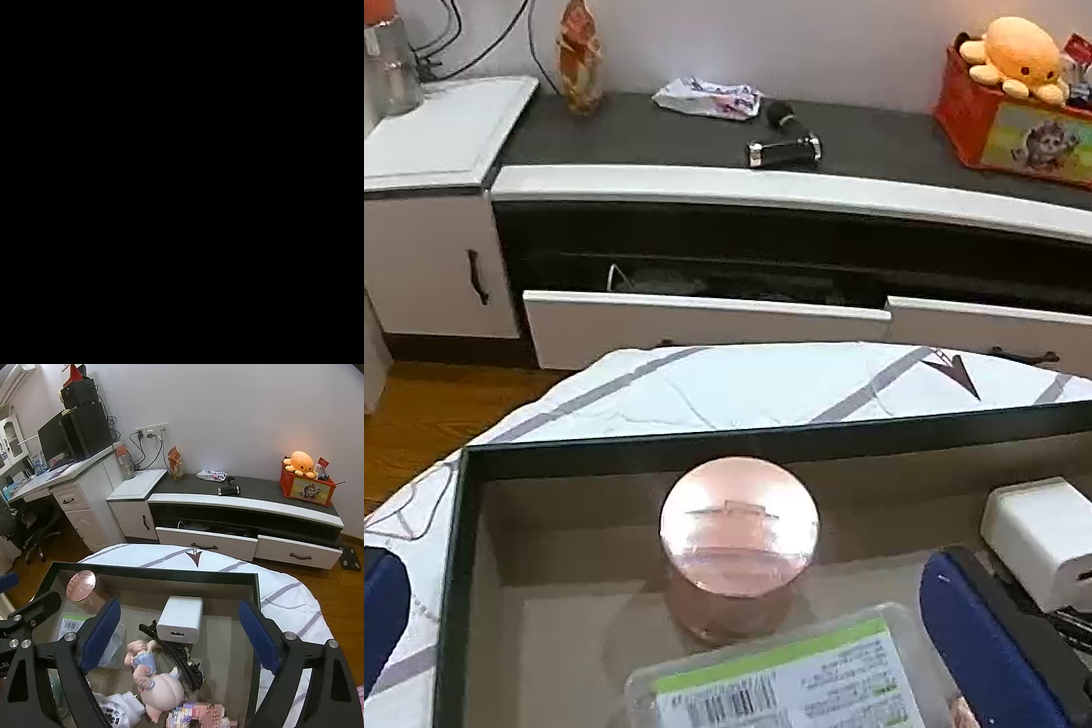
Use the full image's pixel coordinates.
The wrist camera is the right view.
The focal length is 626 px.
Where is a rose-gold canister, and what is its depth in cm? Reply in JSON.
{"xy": [739, 552], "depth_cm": 16.6}
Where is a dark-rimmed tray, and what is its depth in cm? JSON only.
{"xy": [462, 617], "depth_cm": 16.1}
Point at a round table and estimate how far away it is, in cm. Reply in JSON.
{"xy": [674, 384], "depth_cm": 27.0}
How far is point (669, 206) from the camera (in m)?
0.91
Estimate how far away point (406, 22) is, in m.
1.03
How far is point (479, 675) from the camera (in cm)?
16.5
